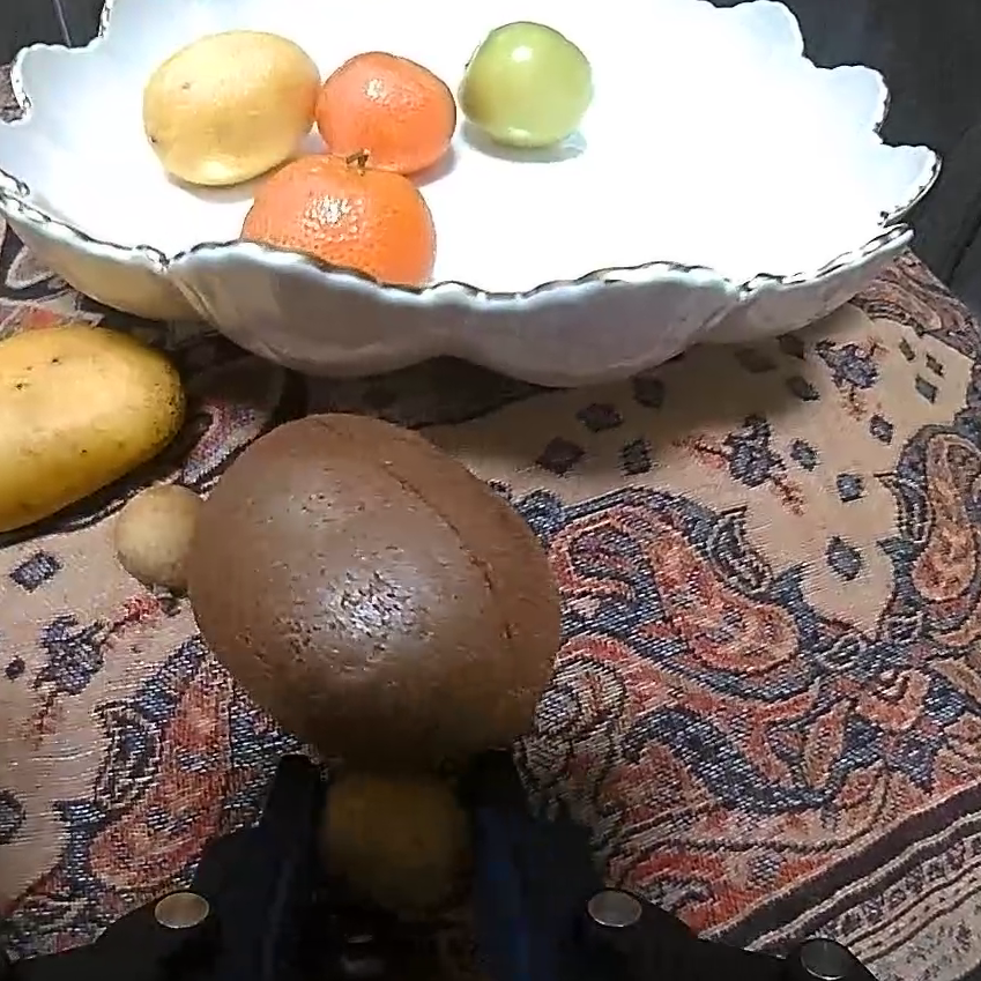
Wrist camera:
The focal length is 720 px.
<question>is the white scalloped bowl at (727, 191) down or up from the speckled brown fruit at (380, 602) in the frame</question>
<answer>Up</answer>
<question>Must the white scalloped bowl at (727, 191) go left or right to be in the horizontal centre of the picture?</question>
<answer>Left</answer>
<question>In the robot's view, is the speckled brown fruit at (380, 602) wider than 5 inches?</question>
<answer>Nope</answer>
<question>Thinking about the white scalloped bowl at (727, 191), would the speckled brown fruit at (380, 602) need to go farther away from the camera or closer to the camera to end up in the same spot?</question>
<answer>Farther</answer>
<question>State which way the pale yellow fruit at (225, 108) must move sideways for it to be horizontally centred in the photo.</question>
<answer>Right</answer>
